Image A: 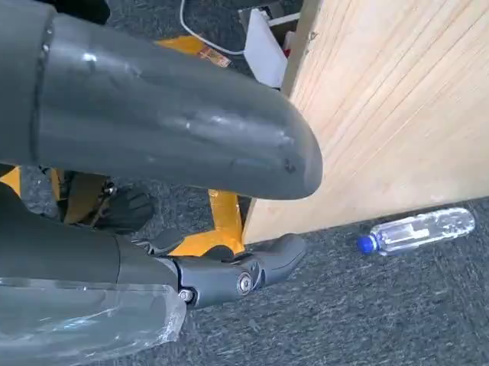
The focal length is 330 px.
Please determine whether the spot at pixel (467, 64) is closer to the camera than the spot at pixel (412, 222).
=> yes
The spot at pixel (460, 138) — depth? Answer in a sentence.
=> The spot at pixel (460, 138) sits about 331 mm away.
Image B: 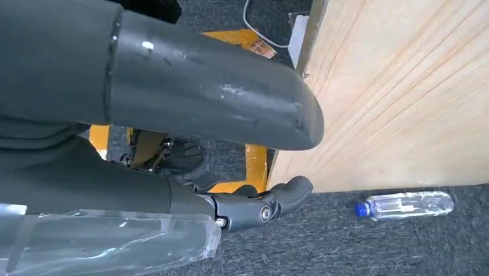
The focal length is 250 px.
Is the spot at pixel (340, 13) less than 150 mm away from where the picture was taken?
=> yes
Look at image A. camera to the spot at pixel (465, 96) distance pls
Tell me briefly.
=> Looks like 246 mm.
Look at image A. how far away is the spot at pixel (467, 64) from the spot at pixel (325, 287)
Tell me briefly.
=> Roughly 545 mm in a straight line.
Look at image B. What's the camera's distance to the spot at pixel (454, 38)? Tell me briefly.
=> Around 109 mm.
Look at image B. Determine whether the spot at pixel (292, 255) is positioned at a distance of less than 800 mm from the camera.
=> yes
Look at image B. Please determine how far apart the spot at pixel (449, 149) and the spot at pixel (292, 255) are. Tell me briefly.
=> Straight line: 452 mm.
